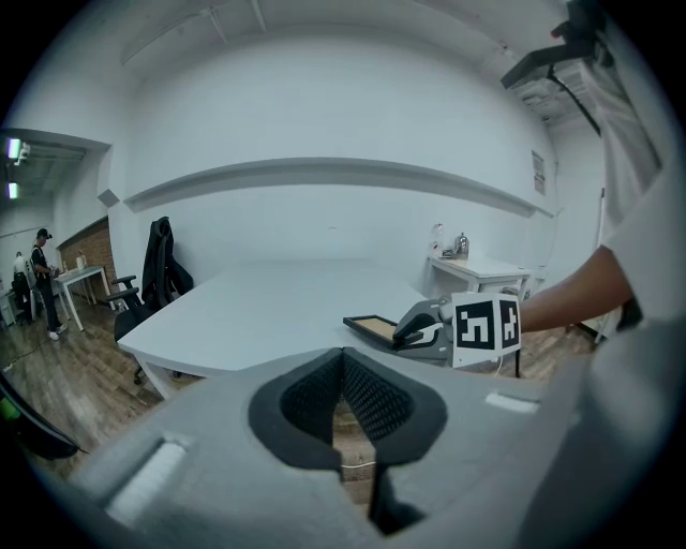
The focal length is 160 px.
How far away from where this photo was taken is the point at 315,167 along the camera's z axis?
1136 millimetres

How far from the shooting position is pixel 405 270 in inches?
55.72

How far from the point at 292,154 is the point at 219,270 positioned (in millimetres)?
1191

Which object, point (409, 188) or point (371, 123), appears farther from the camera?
point (409, 188)

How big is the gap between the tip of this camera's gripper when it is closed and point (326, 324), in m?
0.350

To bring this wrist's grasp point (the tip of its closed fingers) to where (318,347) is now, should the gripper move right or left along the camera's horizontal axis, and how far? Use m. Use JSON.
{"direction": "left", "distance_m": 0.061}

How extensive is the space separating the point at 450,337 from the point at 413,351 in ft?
0.241

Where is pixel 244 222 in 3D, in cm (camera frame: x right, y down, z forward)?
(-81.7, -41.3, 121.0)

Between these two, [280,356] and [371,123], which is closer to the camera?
[280,356]

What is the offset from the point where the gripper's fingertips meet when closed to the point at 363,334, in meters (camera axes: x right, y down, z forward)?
(0.040, 0.086, 0.235)

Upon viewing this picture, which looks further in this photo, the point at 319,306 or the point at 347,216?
the point at 347,216

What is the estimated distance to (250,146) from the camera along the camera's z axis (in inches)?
36.03

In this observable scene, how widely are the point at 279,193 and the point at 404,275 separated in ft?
4.217

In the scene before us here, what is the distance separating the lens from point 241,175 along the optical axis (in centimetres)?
110.1

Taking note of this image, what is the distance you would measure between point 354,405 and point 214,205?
1.683m

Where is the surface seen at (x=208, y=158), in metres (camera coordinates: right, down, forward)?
(-1.053, -0.896, 0.896)

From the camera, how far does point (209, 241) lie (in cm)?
122.5

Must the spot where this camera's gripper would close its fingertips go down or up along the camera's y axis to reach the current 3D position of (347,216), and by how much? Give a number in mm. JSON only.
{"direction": "up", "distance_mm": 500}

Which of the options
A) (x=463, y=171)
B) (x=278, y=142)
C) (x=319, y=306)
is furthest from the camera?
(x=463, y=171)

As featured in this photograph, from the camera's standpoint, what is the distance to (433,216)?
1291 mm

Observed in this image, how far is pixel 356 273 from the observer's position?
36.17 inches

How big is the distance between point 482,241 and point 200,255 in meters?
2.846

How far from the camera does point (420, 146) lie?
0.991 metres

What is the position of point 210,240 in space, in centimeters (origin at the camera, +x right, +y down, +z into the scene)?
(-119.9, -28.2, 122.3)

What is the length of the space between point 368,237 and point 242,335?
3.773 feet

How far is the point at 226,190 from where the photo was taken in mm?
1122

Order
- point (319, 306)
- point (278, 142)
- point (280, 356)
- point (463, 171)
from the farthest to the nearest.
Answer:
point (463, 171), point (278, 142), point (319, 306), point (280, 356)
